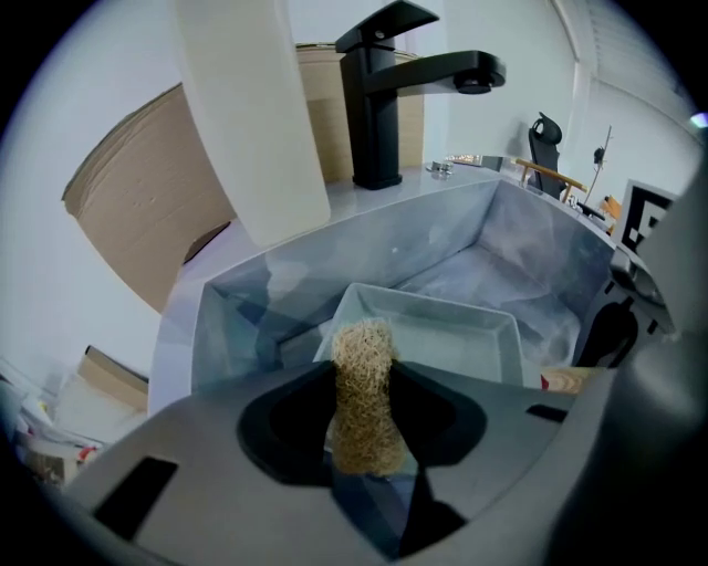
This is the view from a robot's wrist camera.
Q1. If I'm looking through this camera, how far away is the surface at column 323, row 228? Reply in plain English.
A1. The depth is 5.2 inches.

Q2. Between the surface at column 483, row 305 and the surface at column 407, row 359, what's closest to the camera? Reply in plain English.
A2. The nearer one is the surface at column 407, row 359.

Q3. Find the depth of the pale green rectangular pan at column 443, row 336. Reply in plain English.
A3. The depth is 7.2 inches.

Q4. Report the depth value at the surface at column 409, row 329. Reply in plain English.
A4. 7.7 inches, roughly.

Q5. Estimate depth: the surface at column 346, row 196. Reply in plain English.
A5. Around 6.8 inches.

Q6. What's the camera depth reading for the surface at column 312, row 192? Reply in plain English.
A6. About 4.4 inches from the camera.

